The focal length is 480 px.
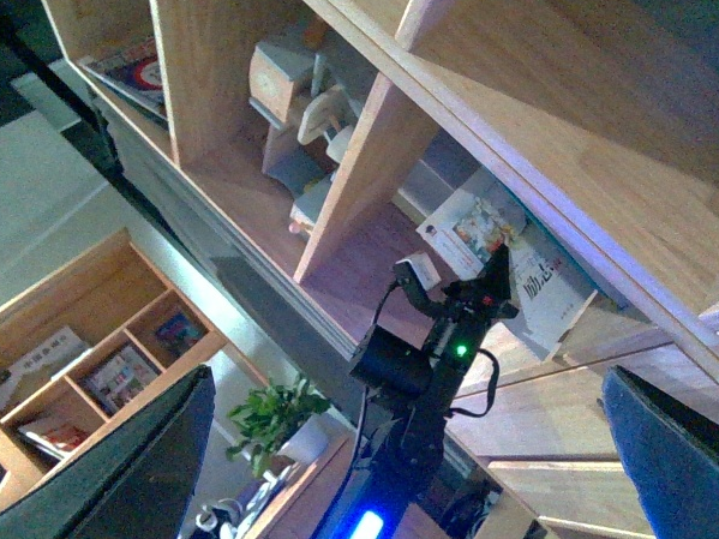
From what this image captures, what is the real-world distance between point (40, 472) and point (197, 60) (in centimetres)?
137.1

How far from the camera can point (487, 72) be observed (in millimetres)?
416

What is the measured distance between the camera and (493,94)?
40.8 centimetres

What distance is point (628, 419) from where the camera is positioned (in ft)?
0.30

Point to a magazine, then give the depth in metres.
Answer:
[131,71], 0.921 metres

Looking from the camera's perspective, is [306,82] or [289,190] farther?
[289,190]

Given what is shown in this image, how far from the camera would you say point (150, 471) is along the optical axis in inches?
2.97

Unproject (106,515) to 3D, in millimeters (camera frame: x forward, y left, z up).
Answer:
(65, 35, -34)

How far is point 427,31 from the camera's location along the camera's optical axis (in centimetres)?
39.9

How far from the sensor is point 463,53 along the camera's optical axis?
1.365 feet

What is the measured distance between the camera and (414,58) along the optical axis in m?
0.40

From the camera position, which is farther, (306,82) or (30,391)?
(30,391)

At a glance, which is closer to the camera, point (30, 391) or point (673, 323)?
point (673, 323)

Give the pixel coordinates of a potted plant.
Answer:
(282, 420)

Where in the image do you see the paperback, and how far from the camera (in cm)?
(546, 294), 53.1 cm

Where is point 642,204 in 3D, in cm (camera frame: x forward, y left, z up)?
(40.5, -24.4, 5.6)

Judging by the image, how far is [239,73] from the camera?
83.5 cm

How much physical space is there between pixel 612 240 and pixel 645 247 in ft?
0.10

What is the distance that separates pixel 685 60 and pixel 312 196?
1.871 ft

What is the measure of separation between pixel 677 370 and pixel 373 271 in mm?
604
